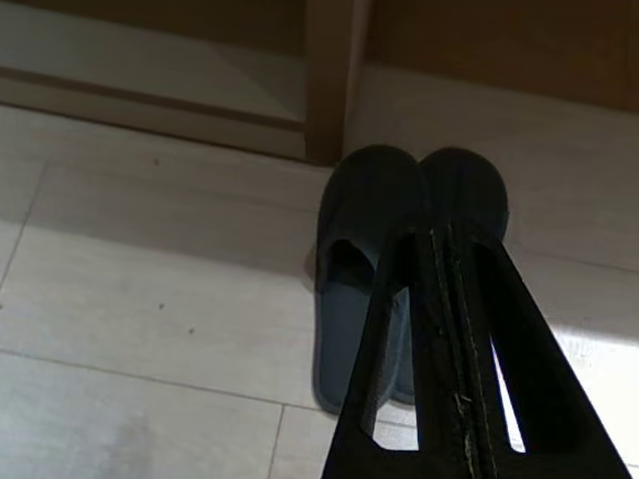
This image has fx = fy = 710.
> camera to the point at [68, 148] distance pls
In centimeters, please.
Somewhere near 75.9 cm.
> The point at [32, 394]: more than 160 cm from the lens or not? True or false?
False
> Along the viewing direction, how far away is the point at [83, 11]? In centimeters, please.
72.9 cm, roughly.
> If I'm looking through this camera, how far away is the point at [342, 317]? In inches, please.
That's 26.4 in.
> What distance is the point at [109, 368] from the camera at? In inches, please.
Somewhere near 26.7 in.
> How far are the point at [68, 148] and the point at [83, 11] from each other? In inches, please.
That's roughly 5.4 in.
